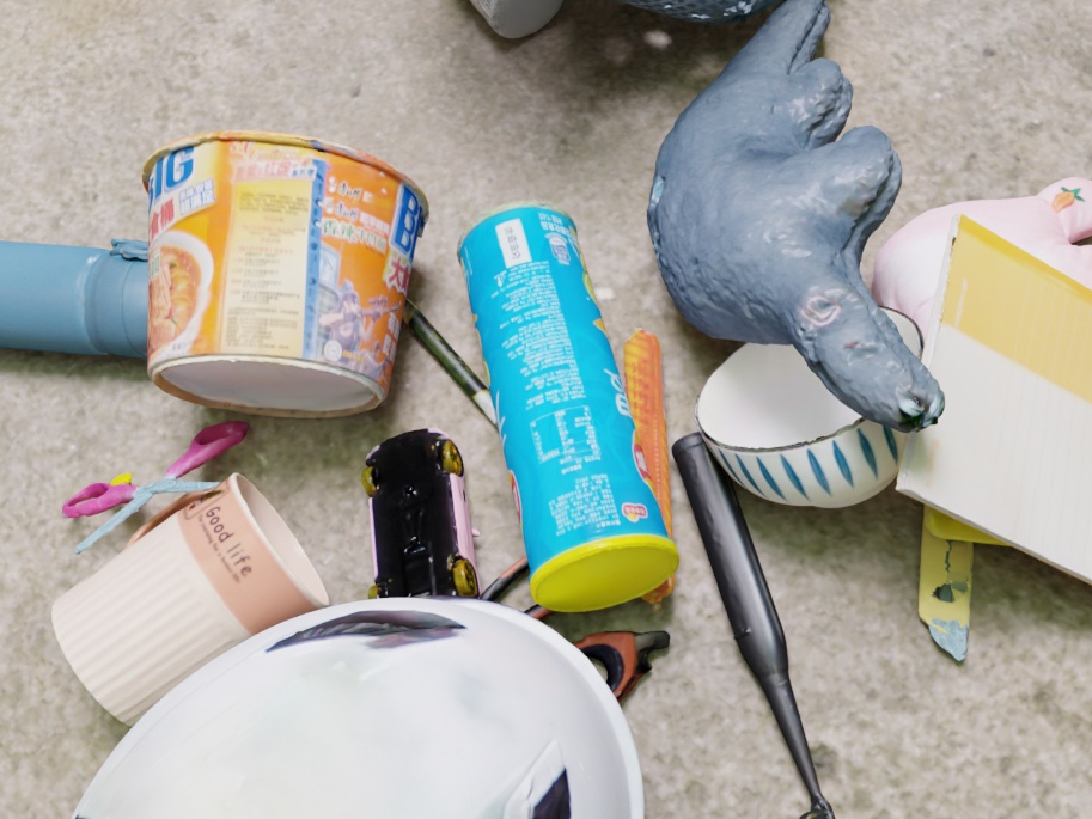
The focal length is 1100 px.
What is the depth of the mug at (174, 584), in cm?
55.7
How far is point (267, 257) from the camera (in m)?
0.52
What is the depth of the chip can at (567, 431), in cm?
56.2
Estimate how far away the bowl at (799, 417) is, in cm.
54.9
